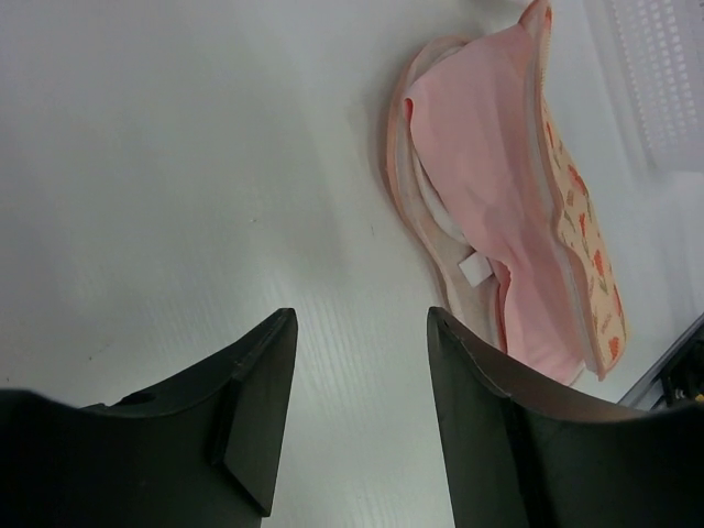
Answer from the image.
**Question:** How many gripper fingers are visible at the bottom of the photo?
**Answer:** There are two gripper fingers visible.

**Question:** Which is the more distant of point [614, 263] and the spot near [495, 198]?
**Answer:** Point [614, 263]

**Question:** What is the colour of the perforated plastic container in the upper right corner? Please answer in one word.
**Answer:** White

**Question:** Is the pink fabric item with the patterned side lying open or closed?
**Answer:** Lying open

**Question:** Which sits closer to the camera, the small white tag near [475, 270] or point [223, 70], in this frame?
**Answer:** Point [223, 70]

